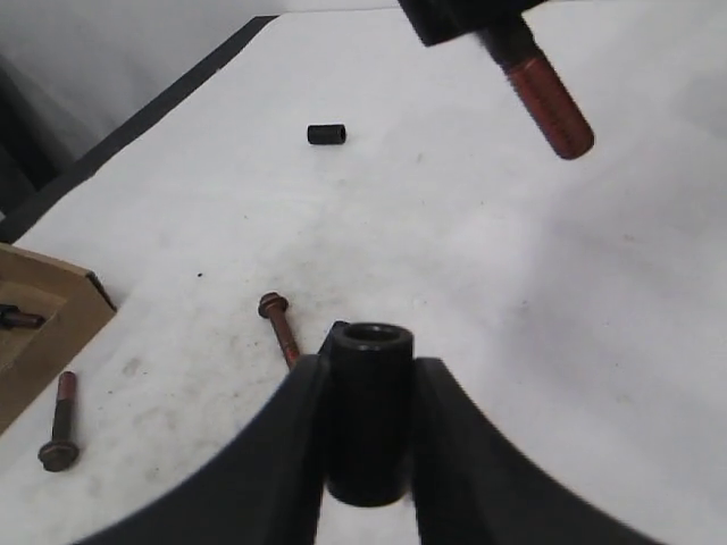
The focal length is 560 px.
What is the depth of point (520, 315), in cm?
33.1
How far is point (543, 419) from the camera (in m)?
0.281
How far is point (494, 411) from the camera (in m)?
0.290
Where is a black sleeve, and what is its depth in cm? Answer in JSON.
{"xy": [366, 426], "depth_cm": 10.6}
